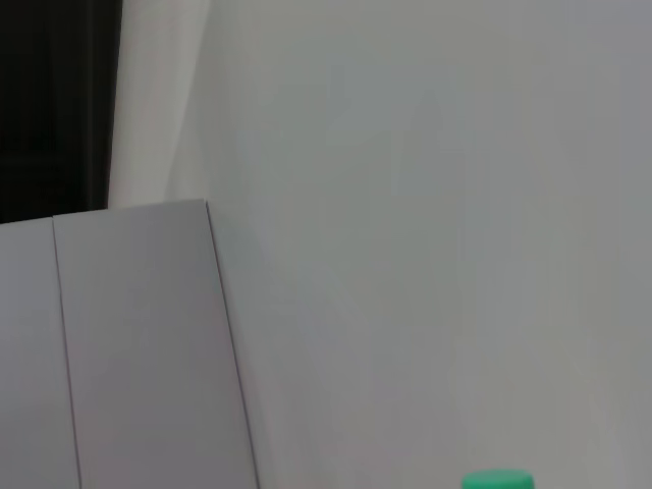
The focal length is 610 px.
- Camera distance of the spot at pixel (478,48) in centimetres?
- approximately 25.1 centimeters
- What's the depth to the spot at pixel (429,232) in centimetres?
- approximately 29.0 centimeters
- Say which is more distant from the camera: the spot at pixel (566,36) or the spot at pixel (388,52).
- the spot at pixel (388,52)
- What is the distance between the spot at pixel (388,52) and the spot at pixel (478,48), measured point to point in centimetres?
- approximately 6.6 centimeters
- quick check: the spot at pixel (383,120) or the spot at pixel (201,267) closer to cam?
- the spot at pixel (383,120)
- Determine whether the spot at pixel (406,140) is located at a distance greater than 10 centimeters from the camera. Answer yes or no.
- yes
